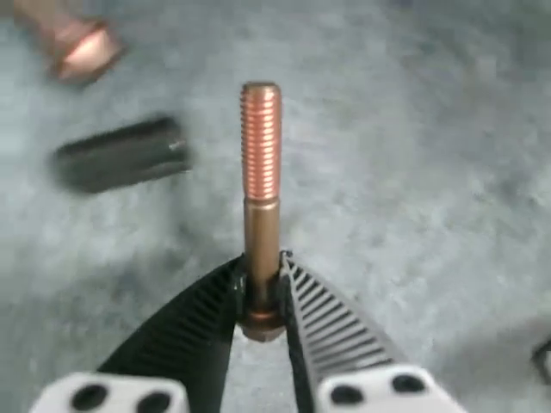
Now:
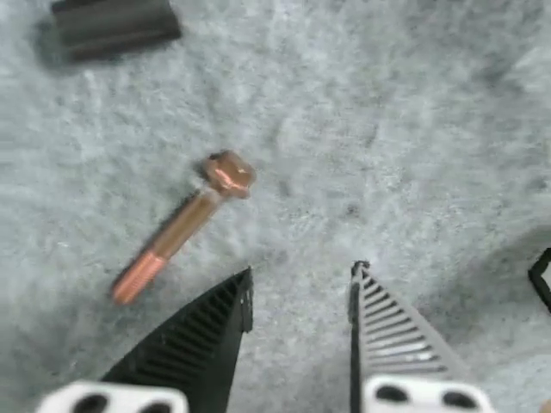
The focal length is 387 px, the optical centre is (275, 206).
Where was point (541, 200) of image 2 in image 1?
[547, 293]
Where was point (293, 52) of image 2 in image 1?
[303, 168]
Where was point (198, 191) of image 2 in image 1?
hidden
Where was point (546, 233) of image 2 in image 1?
[550, 319]
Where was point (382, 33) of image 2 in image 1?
[395, 151]
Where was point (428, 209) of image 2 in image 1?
[432, 300]
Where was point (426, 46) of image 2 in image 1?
[440, 162]
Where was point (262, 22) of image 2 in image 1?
hidden
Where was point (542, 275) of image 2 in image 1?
[543, 355]
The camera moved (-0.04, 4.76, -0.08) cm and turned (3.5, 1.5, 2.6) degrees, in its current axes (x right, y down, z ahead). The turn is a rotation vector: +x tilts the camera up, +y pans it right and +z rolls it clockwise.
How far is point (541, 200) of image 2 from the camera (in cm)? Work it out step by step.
Match in image 1: (547, 293)
Lens distortion: small
Without the rotation = (547, 293) rotated by (-3.5, -1.5, -2.6) degrees = (540, 304)
Disparity in y = 304 - 200 = 104 px
Pixels from centre = 304 - 206 = 98 px
Depth = (focal length * move down - pixels from centre * move ahead) / disparity = (387 * 4.76 - 98 * (-0.08)) / 104 = (1842.12 - (-7.84)) / 104 = 1849.96 / 104 = 17.8 cm
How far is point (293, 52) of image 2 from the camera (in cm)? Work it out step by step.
Match in image 1: (303, 168)
Lens distortion: small
Without the rotation = (303, 168) rotated by (-3.5, -1.5, -2.6) degrees = (292, 191)
Disparity in y = 191 - 52 = 139 px
Pixels from centre = 191 - 206 = -15 px
Depth = (focal length * move down - pixels from centre * move ahead) / disparity = (387 * 4.76 - (-15) * (-0.08)) / 139 = (1842.12 - 1.2) / 139 = 1840.92 / 139 = 13.2 cm
